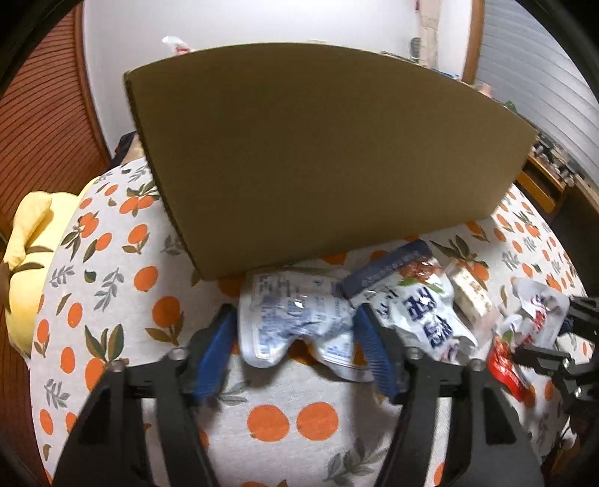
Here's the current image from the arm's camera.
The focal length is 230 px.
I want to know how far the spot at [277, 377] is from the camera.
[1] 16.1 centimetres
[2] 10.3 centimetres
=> 2
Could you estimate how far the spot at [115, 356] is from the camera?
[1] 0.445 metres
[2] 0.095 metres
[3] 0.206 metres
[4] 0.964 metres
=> 2
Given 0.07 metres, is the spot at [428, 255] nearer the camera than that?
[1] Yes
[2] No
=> 2
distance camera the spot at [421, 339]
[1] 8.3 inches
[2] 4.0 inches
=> 2
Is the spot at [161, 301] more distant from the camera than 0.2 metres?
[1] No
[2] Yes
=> 1
